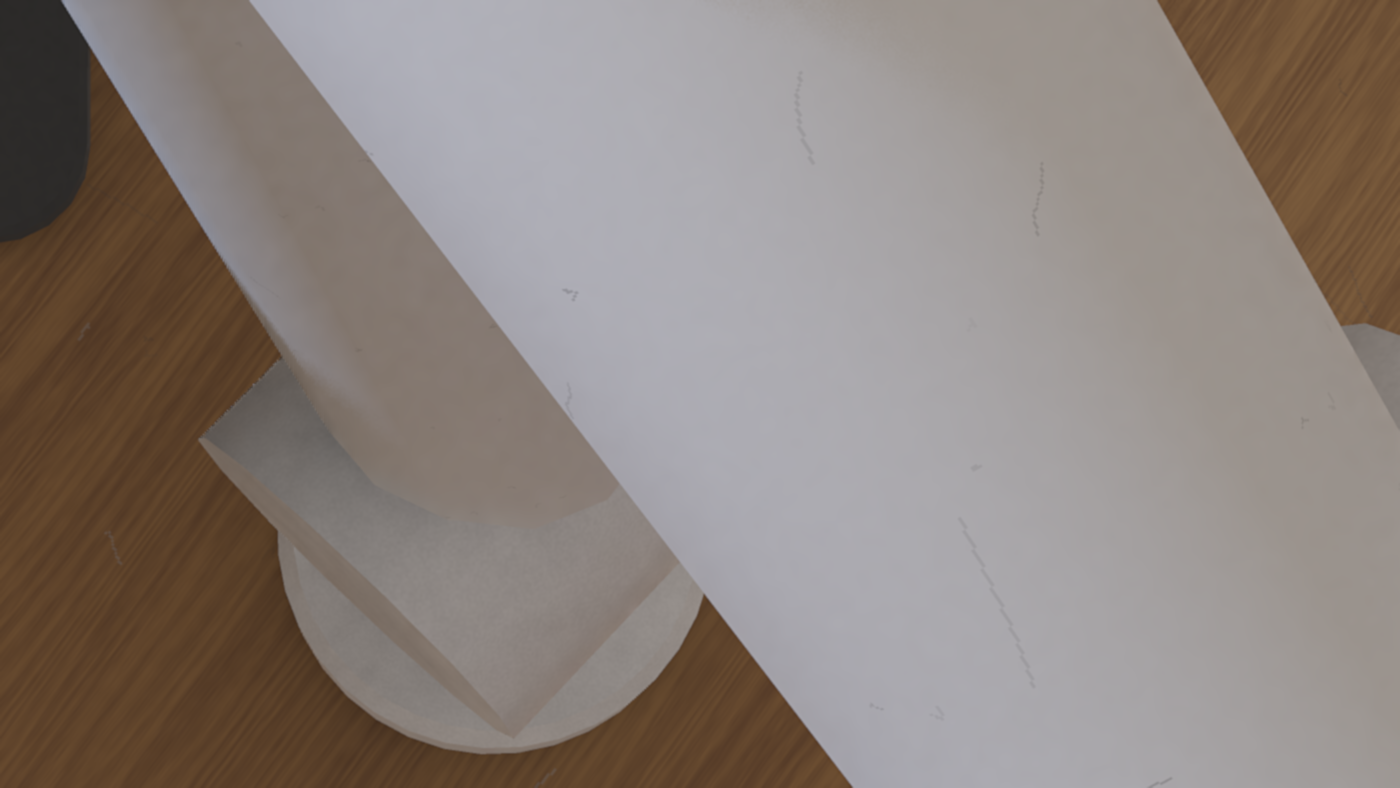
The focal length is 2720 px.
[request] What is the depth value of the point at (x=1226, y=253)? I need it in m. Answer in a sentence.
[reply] That's 0.229 m.
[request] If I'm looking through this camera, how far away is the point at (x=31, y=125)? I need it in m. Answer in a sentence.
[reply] I'd say 0.709 m.
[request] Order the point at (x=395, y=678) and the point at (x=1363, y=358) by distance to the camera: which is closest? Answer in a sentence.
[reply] The point at (x=1363, y=358) is closest.
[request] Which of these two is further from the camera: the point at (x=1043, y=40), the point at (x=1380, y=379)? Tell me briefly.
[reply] The point at (x=1380, y=379).
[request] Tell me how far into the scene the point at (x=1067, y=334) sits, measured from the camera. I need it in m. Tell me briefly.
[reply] 0.218 m, roughly.
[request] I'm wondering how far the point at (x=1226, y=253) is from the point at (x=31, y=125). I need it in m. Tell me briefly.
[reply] About 0.530 m, straight-line.
